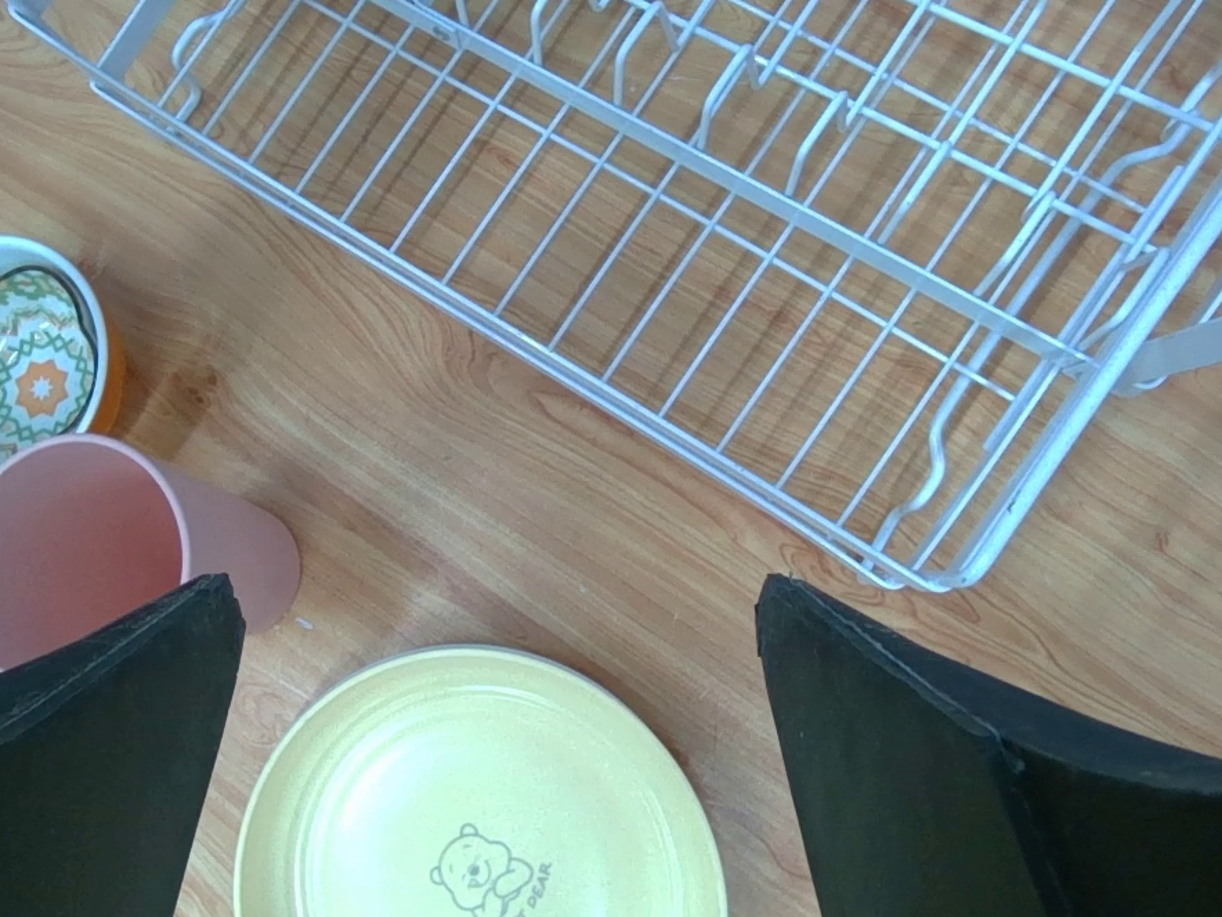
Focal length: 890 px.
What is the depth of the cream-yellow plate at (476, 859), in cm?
36.3
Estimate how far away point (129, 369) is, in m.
0.44
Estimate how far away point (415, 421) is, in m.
0.41
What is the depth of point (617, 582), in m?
0.39
